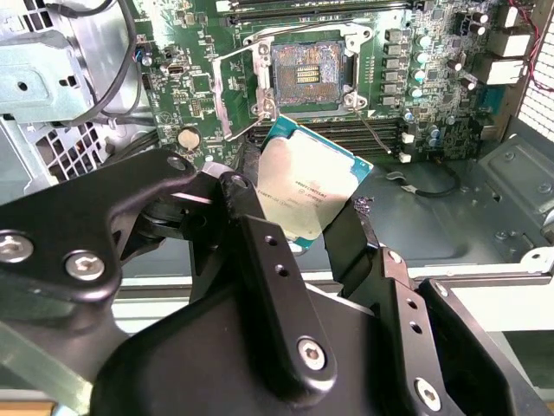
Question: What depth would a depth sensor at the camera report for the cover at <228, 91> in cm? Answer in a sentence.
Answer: The range from the camera to the cover at <228, 91> is 30.0cm.

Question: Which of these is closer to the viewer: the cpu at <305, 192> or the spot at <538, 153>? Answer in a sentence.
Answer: The nearer to the camera, of the cpu at <305, 192> and the spot at <538, 153>, is the cpu at <305, 192>.

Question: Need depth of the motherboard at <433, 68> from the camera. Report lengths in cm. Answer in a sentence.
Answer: The motherboard at <433, 68> is at a depth of 28.4cm.

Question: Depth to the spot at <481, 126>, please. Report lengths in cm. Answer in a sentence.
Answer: The spot at <481, 126> has a depth from the camera of 29.1cm.

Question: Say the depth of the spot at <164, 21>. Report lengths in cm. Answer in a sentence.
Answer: Measured from the camera, the spot at <164, 21> is 26.9cm away.

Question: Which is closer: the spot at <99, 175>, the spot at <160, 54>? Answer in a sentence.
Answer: Of the spot at <99, 175> and the spot at <160, 54>, the one in front from the camera's view is the spot at <99, 175>.

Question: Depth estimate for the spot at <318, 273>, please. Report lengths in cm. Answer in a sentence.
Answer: The z-distance from the camera to the spot at <318, 273> is 23.5cm.

